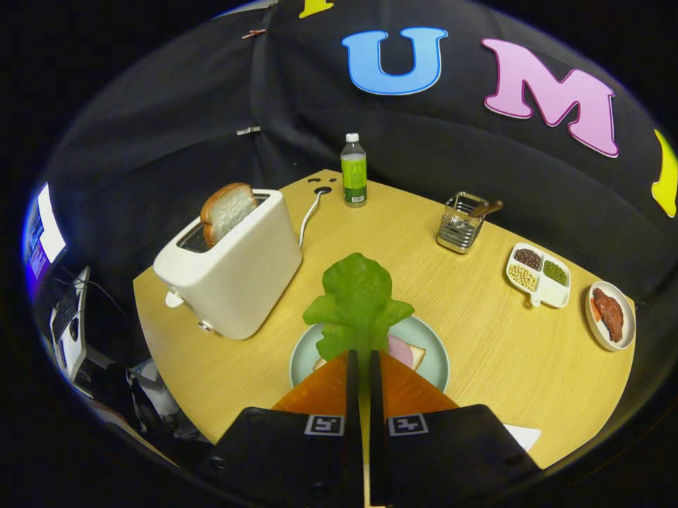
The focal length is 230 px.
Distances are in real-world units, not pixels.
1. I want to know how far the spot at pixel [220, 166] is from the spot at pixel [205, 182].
My estimate is 103 mm.
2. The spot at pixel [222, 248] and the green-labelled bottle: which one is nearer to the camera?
The spot at pixel [222, 248] is nearer.
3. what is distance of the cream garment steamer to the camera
I can't see the cream garment steamer here.
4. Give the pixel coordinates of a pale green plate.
[433, 347]
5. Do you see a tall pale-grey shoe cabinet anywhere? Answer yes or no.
no
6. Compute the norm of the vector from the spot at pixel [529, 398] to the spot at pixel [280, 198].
About 484 mm, straight-line.
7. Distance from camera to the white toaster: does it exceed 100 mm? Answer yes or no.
yes
